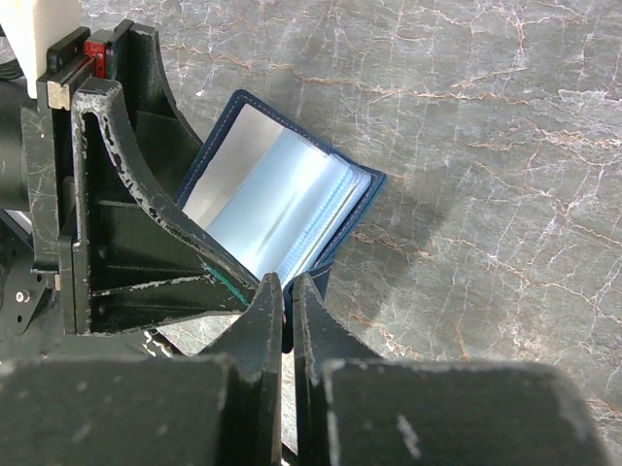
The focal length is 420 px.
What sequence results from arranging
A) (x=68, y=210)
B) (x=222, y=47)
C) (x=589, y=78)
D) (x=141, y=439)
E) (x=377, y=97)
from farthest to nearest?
(x=222, y=47) → (x=377, y=97) → (x=589, y=78) → (x=68, y=210) → (x=141, y=439)

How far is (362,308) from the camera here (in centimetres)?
24.2

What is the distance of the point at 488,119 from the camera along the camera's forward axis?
0.226 metres

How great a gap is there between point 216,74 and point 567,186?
0.228 metres

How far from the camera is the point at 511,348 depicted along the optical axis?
0.213 m

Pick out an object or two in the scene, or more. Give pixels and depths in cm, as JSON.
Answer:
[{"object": "card holder", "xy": [272, 209], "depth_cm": 21.4}]

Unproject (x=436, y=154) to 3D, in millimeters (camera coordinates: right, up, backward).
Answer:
(69, 43, -234)

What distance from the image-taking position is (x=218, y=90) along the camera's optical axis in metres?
0.291

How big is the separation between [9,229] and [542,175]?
0.400 meters

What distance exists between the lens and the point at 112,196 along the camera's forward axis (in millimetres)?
147

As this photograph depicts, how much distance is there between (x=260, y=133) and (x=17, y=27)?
0.394 ft

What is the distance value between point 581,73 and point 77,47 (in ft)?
0.756

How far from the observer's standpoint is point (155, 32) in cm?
20.4

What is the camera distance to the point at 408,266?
0.235 m

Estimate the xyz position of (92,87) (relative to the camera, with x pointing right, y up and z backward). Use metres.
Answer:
(-0.068, 0.045, -0.127)

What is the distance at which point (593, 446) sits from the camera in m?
0.031

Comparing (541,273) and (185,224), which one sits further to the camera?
(541,273)

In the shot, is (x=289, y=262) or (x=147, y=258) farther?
(x=289, y=262)
